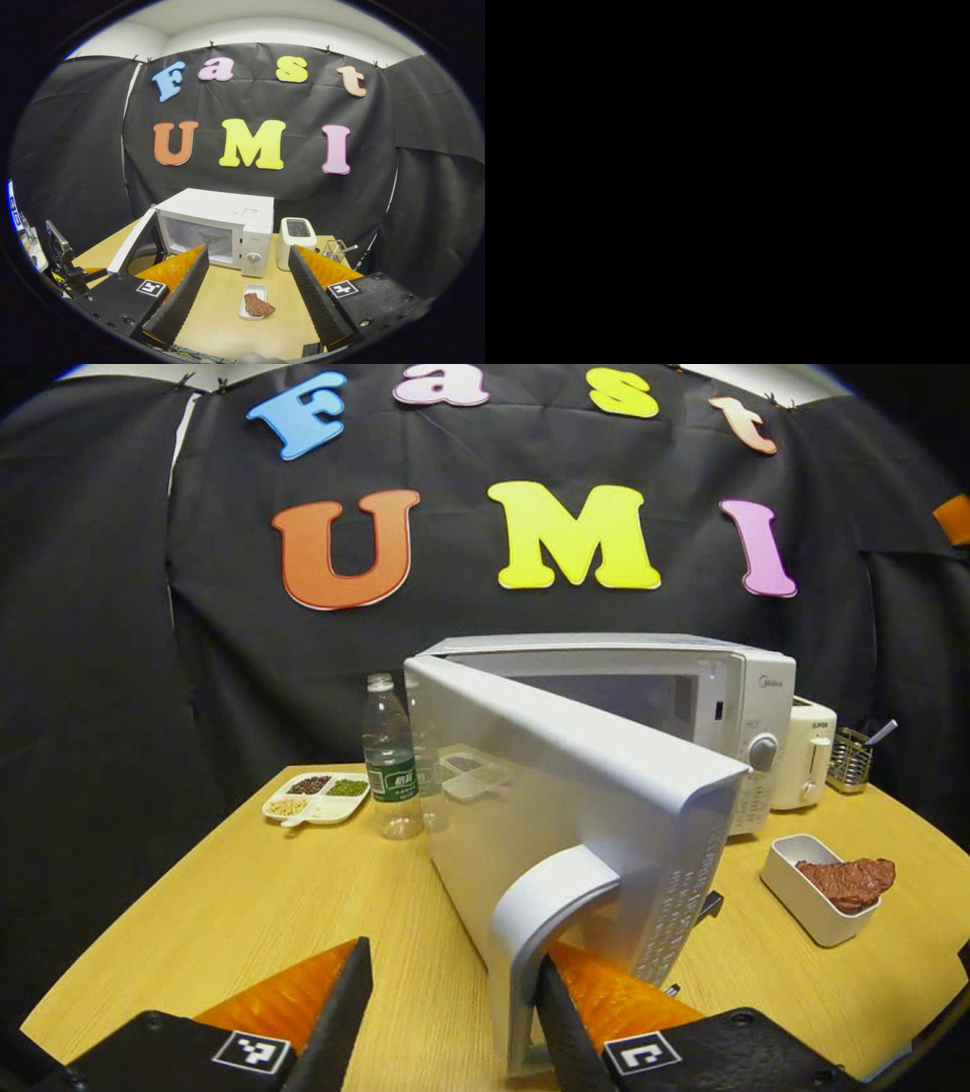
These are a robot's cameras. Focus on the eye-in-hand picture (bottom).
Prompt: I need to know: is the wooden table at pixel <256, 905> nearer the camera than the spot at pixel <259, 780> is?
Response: yes

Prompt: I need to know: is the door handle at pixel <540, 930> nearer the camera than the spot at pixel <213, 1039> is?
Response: no

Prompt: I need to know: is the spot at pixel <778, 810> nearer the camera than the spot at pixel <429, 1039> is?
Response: no

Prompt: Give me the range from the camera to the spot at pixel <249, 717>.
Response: About 77.3 centimetres from the camera.

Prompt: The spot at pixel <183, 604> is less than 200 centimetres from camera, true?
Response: yes

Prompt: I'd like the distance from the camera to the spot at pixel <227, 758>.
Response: Depth: 77.8 centimetres.

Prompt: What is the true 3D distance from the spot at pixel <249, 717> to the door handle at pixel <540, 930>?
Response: That's roughly 84.8 centimetres.

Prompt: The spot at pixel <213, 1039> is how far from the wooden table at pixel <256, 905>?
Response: Somewhere around 36.1 centimetres.

